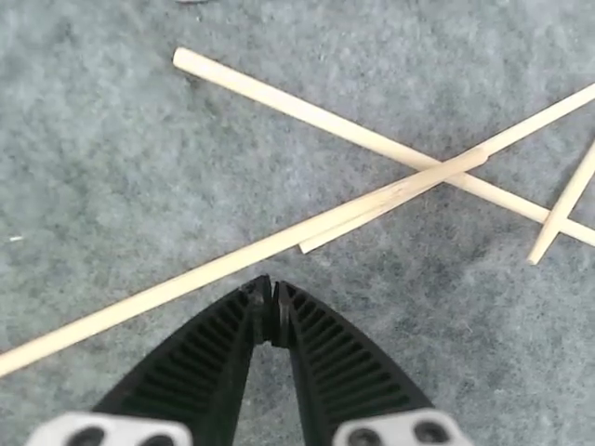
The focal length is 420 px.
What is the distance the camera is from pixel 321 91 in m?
0.14

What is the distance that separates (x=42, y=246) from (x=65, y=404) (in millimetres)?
48

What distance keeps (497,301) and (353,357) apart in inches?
3.73

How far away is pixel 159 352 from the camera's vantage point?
0.305 feet

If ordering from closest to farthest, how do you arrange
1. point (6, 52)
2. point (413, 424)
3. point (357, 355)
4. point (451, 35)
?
point (413, 424) < point (357, 355) < point (6, 52) < point (451, 35)

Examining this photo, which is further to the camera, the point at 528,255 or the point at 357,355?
the point at 528,255

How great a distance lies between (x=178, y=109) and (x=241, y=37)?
0.03 m

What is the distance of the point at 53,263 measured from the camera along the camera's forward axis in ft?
0.41

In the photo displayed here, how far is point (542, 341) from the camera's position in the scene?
17.1 cm

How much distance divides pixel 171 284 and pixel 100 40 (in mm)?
76

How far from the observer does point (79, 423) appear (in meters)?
0.07

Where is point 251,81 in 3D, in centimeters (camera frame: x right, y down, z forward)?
(-1.8, -4.5, 13.4)

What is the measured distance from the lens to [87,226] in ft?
0.42

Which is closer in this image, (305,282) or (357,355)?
(357,355)

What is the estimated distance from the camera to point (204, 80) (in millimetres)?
133

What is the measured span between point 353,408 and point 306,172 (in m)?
0.08

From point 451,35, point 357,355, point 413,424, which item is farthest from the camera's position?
point 451,35

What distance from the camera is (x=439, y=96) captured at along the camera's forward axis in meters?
0.16

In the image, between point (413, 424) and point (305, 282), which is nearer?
point (413, 424)

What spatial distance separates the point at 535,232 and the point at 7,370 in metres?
0.19

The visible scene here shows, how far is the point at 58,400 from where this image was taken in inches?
4.98

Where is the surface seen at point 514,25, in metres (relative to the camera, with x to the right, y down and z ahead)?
(0.080, -0.076, 0.162)

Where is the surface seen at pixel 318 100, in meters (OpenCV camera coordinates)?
(0.004, -0.042, 0.144)
